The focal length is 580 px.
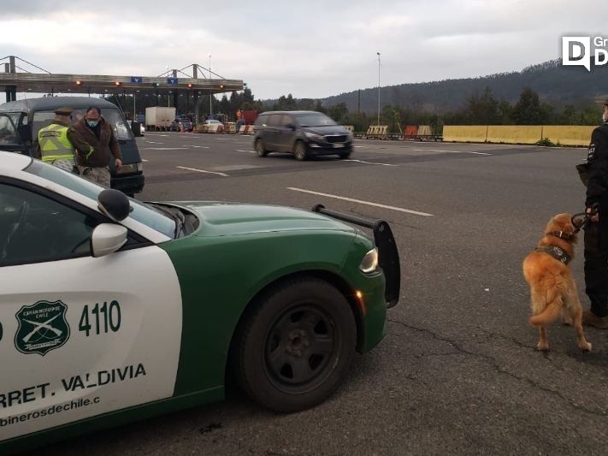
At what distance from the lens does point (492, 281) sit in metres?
5.46

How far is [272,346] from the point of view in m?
3.05

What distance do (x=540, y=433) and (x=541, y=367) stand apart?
838 mm

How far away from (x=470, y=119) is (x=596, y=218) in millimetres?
45850

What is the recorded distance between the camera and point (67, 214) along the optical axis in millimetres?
2725

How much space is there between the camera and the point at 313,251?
3090 mm

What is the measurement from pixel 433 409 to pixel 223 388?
3.75 feet

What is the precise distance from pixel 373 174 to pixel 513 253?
849 centimetres

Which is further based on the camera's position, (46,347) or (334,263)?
(334,263)

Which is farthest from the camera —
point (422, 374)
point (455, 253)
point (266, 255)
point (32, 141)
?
point (32, 141)

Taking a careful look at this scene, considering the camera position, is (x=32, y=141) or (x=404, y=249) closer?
(x=404, y=249)

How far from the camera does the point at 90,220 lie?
275cm

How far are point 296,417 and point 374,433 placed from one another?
433 millimetres

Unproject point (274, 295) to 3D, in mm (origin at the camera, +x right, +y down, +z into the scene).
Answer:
(-147, 344, 2963)

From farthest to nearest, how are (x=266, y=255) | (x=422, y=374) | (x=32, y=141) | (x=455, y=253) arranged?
(x=32, y=141) → (x=455, y=253) → (x=422, y=374) → (x=266, y=255)

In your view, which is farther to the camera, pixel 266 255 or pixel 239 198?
pixel 239 198

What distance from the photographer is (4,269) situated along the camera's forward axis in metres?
2.46

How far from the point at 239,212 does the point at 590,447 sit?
2309 millimetres

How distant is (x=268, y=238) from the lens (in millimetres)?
3025

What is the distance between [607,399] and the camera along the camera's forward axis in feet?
10.6

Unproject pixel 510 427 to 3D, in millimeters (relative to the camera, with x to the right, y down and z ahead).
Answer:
(1057, 1022, 2939)

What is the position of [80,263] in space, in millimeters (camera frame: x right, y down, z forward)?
(-979, 154, 2588)

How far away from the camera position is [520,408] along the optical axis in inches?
123
